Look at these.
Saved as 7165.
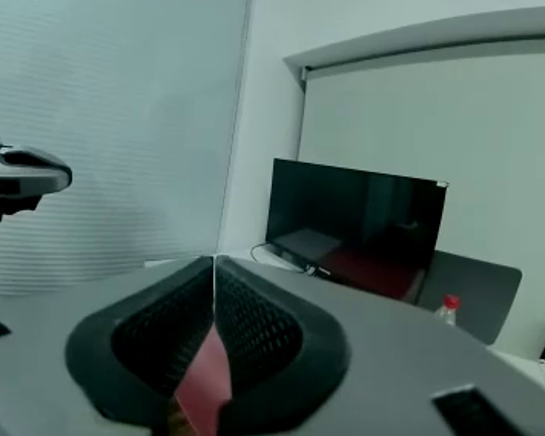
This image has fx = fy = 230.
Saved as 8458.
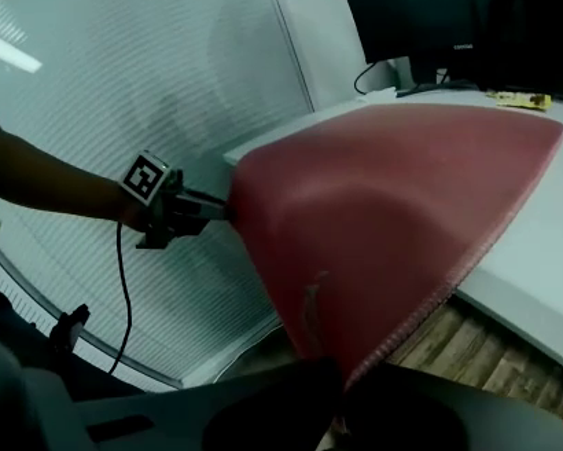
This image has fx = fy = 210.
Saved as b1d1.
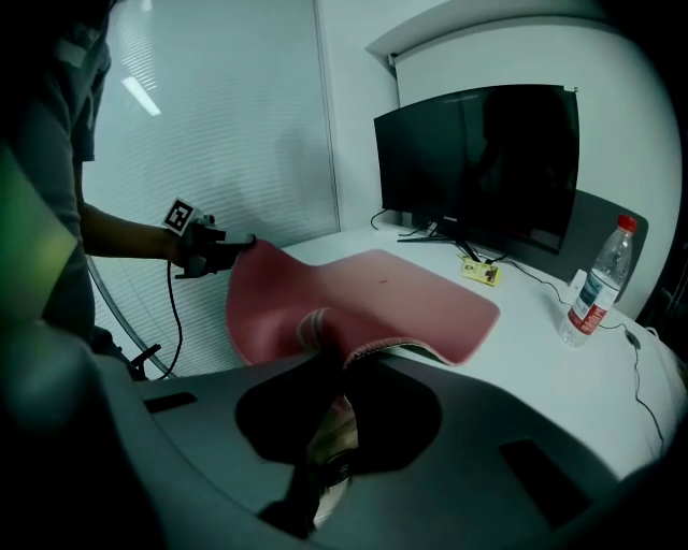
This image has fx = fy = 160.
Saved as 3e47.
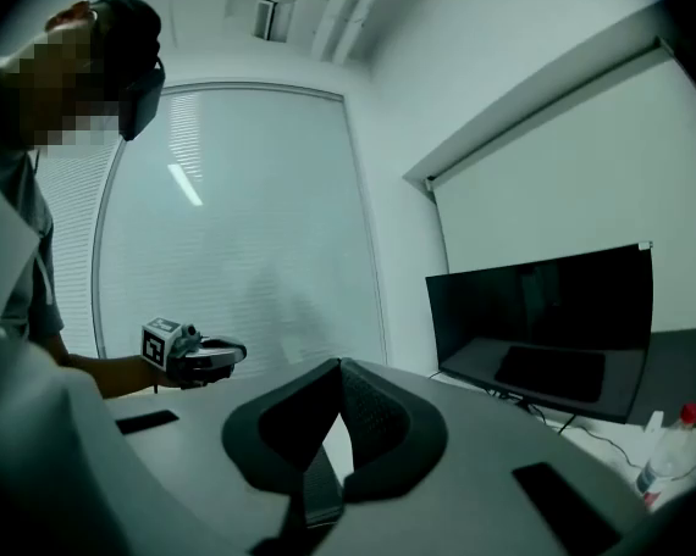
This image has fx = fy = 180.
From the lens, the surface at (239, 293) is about 23.0 in away.
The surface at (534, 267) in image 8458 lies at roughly 3.6 in from the camera.
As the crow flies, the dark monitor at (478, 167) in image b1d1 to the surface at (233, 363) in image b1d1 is 50.8 in.
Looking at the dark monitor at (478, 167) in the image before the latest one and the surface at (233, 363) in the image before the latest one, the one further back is the surface at (233, 363) in the image before the latest one.
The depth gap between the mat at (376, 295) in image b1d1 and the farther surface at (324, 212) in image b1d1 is 15.7 in.
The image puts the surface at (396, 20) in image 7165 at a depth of 28.2 in.
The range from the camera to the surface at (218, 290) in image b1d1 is 23.0 in.
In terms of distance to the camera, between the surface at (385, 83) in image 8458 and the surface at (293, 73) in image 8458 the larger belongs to the surface at (385, 83) in image 8458.
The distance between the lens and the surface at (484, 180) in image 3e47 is 26.6 in.
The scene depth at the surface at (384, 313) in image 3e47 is 31.2 in.
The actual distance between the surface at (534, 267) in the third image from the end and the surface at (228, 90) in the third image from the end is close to 30.4 in.
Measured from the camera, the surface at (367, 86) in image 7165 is 39.3 in away.
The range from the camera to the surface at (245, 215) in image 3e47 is 24.4 in.
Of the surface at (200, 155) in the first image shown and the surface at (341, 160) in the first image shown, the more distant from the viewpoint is the surface at (341, 160) in the first image shown.
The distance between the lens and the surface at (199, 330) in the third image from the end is 31.8 in.
